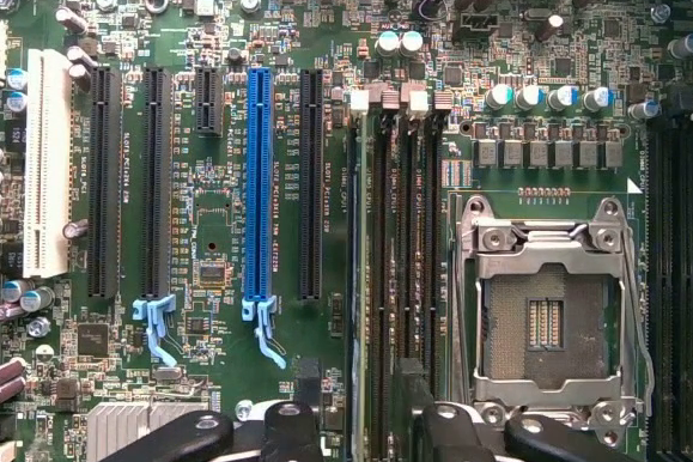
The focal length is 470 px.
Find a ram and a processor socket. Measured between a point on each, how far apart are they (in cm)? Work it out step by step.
Ram: pixel (362, 260), depth: about 17.2 cm
Processor socket: pixel (547, 316), depth: about 19.2 cm
Offset in the image plane: about 8.2 cm
Depth offset = 19.2 - 17.2 = 2.0 cm
Total distance = sqrt(offset in the image plane^2 + depth offset^2) = sqrt(8.2^2 + 2.0^2) = 8.4 cm
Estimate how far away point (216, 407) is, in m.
0.19
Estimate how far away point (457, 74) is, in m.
0.20
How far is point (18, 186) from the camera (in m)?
0.19
